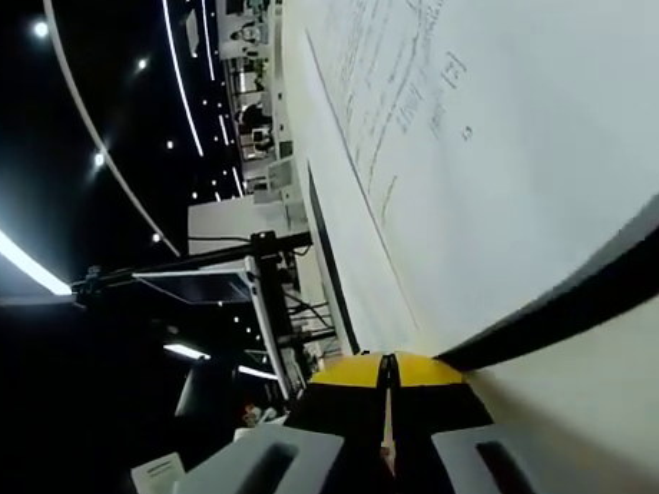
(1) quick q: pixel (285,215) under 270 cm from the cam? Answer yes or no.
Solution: No
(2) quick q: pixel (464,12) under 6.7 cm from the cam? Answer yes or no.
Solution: Yes
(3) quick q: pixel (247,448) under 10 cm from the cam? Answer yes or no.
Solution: Yes
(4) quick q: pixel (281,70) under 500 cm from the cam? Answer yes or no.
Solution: Yes
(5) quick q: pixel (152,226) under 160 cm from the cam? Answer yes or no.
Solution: No
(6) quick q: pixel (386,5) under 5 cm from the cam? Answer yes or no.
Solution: No
